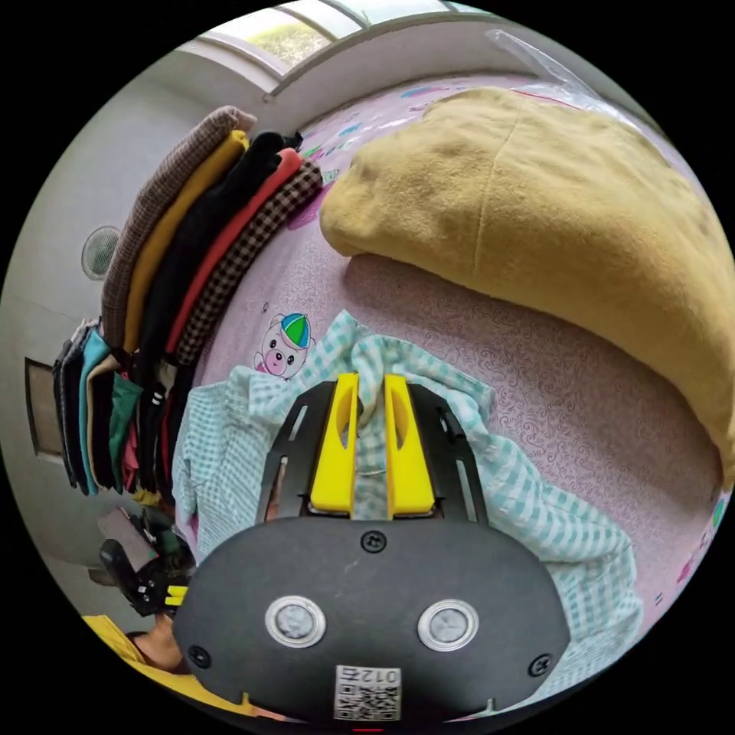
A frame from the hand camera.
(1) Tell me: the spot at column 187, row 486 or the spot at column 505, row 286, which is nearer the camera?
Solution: spot at column 505, row 286
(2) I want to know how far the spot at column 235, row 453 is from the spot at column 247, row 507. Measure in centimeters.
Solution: 9.5
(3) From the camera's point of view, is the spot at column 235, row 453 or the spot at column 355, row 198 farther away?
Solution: spot at column 235, row 453
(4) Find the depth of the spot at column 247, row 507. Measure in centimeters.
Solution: 27.9
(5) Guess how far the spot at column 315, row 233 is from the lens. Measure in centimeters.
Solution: 34.6
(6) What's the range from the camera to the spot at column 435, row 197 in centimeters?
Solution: 13.5
